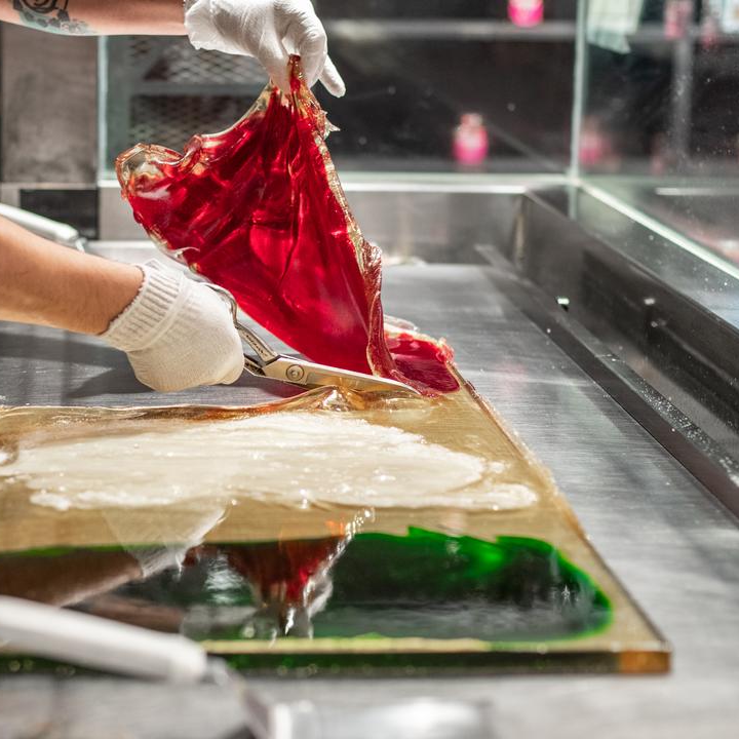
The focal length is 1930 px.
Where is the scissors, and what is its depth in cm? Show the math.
Location: (302, 367)
Edge pixels: (207, 285), (417, 393)
Span in pixels = √((417 - 207)² + (393 - 285)²) = 236 px
Physical span ≈ 19.8 cm
Depth = focal length × physical span / span in pixels = 1930 × 19.8 / 236 = 161.9 cm
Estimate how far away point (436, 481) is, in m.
1.423
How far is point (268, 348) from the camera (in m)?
1.633
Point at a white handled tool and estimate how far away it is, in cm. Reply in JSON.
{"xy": [90, 640], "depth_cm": 114.3}
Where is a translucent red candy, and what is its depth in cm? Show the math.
Location: (280, 237)
Edge pixels: (189, 143), (433, 392)
Span in pixels = √((433 - 189)² + (392 - 143)²) = 349 px
Physical span ≈ 29.9 cm
Depth = focal length × physical span / span in pixels = 1930 × 29.9 / 349 = 165.3 cm
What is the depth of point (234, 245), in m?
1.665
